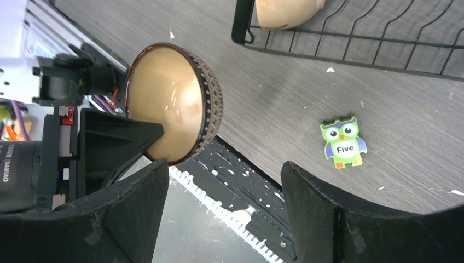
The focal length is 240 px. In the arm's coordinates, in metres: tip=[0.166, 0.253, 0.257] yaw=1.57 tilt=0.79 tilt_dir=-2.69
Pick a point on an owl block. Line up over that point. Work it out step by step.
Owl block: pixel (345, 145)
Spot straight below the gripper: (290, 120)
Error right in the image ≈ 0.079 m
Error up in the image ≈ -0.030 m
Image right, in the arm's axes = (cos(yaw), sin(yaw)) = (cos(1.57), sin(1.57)) = (0.001, 1.000)
Image up, in the arm's axes = (-sin(yaw), cos(yaw)) = (-1.000, 0.001)
Move = error right × image right + error up × image up = 0.079 × (0.001, 1.000) + (-0.030) × (-1.000, 0.001) = (0.030, 0.079) m
Goal = tip + move = (0.166, 0.253) + (0.030, 0.079) = (0.196, 0.332) m
Distance to move = √(0.030² + 0.079²) = 0.085 m
Lined up already (within 0.02 m)? 0.085 ≥ 0.02, so no
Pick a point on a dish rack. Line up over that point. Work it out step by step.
Dish rack: pixel (400, 35)
Spot straight below the gripper: (290, 120)
Error right in the image ≈ 0.132 m
Error up in the image ≈ 0.113 m
Image right, in the arm's axes = (cos(yaw), sin(yaw)) = (cos(1.57), sin(1.57)) = (0.001, 1.000)
Image up, in the arm's axes = (-sin(yaw), cos(yaw)) = (-1.000, 0.001)
Move = error right × image right + error up × image up = 0.132 × (0.001, 1.000) + 0.113 × (-1.000, 0.001) = (-0.113, 0.132) m
Goal = tip + move = (0.166, 0.253) + (-0.113, 0.132) = (0.053, 0.385) m
Distance to move = √((-0.113)² + 0.132²) = 0.174 m
Lined up already (within 0.02 m)? 0.174 ≥ 0.02, so no
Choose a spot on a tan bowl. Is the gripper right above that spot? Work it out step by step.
Tan bowl: pixel (173, 89)
Spot straight below the gripper: (290, 120)
Error right in the image ≈ -0.100 m
Error up in the image ≈ 0.048 m
Image right, in the arm's axes = (cos(yaw), sin(yaw)) = (cos(1.57), sin(1.57)) = (0.001, 1.000)
Image up, in the arm's axes = (-sin(yaw), cos(yaw)) = (-1.000, 0.001)
Move = error right × image right + error up × image up = -0.100 × (0.001, 1.000) + 0.048 × (-1.000, 0.001) = (-0.048, -0.100) m
Goal = tip + move = (0.166, 0.253) + (-0.048, -0.100) = (0.118, 0.153) m
Distance to move = √((-0.048)² + (-0.100)²) = 0.111 m
Lined up (within 0.02 m)? 0.111 ≥ 0.02, so no
